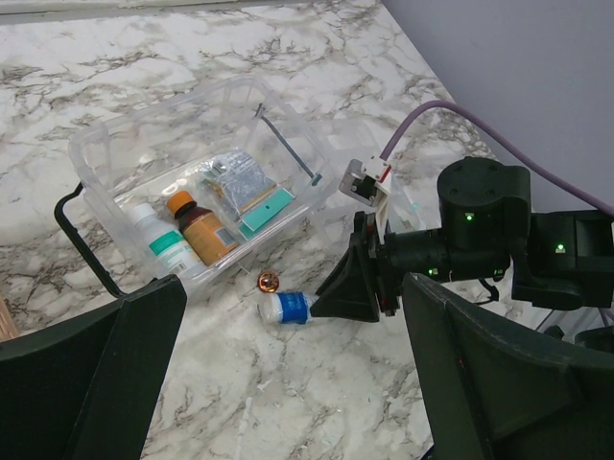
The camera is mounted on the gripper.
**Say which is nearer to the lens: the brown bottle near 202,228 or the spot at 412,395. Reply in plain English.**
Should be the brown bottle near 202,228.

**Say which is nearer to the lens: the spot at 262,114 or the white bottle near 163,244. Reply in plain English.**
Should be the white bottle near 163,244.

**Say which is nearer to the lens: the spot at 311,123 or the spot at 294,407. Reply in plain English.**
Should be the spot at 294,407.

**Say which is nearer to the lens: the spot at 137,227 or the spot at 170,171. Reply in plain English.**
Should be the spot at 137,227.

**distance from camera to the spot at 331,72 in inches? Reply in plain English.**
Approximately 25.6 inches.

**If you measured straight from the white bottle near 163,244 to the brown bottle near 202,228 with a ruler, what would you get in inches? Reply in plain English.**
That's roughly 1.7 inches.

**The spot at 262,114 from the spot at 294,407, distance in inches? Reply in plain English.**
Just about 13.2 inches.

